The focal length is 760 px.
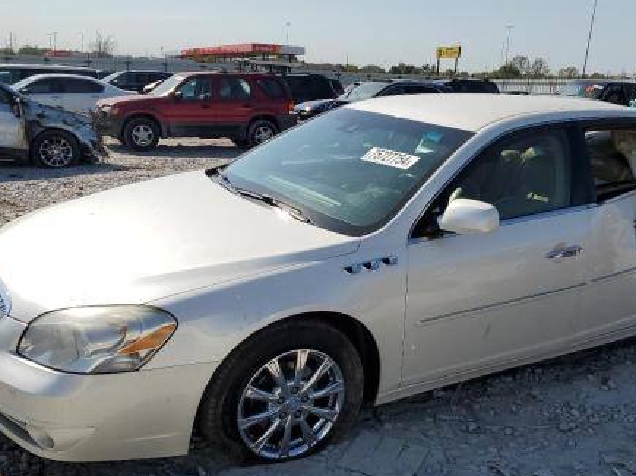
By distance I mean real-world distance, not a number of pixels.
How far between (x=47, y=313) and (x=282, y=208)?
1294mm

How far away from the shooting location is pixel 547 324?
4086mm

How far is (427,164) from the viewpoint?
12.6ft

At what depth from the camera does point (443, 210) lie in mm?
3676

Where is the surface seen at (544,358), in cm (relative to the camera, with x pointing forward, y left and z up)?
(420, -127, -68)

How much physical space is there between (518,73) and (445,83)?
45.8 metres

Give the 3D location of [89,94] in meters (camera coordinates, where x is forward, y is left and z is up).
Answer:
(18.78, 5.52, 3.48)

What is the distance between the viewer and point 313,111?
17.1 m

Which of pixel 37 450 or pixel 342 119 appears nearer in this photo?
pixel 37 450

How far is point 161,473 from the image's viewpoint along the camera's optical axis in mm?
3351

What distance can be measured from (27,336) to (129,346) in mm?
427

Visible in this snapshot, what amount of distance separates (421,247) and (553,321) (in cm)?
105

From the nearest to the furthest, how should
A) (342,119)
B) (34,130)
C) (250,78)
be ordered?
(342,119)
(34,130)
(250,78)

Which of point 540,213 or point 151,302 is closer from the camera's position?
point 151,302

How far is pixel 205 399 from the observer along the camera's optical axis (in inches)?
124

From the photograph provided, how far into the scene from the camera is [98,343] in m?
2.94

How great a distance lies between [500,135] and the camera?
156 inches

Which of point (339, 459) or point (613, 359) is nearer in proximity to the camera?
point (339, 459)

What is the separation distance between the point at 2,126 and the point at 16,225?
8.31 meters

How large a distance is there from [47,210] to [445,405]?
2442mm

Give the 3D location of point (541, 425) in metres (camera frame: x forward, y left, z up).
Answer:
(3.93, -1.18, -0.99)

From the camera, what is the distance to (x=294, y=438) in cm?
348

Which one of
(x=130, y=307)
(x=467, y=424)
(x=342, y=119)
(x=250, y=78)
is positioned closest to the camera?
(x=130, y=307)
